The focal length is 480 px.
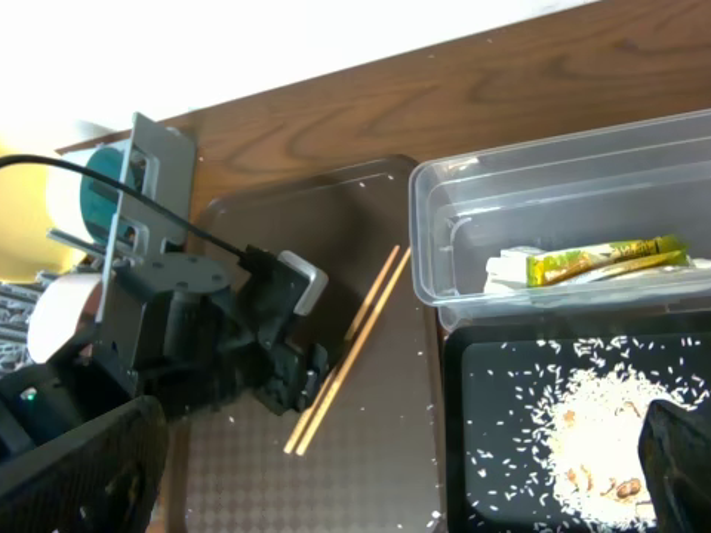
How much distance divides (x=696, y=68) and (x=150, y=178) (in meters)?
0.620

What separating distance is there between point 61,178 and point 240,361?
339 millimetres

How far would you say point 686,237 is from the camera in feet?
1.340

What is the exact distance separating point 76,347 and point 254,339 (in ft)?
0.383

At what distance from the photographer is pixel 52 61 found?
628 mm

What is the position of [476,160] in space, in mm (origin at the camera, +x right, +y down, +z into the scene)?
(108, -95, 421)

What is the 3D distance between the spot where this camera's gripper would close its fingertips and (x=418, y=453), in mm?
375

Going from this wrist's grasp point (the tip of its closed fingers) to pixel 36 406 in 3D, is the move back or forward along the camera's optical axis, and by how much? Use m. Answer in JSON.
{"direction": "forward", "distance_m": 0.196}

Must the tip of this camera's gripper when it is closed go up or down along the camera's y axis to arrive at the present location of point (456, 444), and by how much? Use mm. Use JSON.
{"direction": "down", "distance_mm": 127}

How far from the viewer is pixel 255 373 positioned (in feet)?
1.295

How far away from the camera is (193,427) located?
0.541 meters

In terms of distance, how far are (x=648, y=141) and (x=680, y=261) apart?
0.105 metres

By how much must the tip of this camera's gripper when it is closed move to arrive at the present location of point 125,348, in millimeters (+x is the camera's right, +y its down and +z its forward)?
(-146, 15, 206)

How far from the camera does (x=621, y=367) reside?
1.302 ft

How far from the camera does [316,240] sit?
0.561 m

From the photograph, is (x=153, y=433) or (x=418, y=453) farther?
(x=418, y=453)

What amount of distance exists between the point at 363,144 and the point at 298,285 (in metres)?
0.260

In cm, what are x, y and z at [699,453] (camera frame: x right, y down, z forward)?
(5.6, 3.0, 7.3)

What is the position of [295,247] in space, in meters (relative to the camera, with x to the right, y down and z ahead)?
(-0.068, -0.022, 0.568)

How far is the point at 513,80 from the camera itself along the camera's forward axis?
0.536 meters

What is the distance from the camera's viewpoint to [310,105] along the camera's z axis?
637 mm

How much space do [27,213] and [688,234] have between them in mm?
727

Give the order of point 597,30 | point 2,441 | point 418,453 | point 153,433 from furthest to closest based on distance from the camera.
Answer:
point 597,30
point 418,453
point 2,441
point 153,433

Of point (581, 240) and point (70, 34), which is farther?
point (70, 34)

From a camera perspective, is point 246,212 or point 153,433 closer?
point 153,433

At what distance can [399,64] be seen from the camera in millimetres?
605

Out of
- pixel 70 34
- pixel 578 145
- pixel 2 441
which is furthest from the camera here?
pixel 70 34
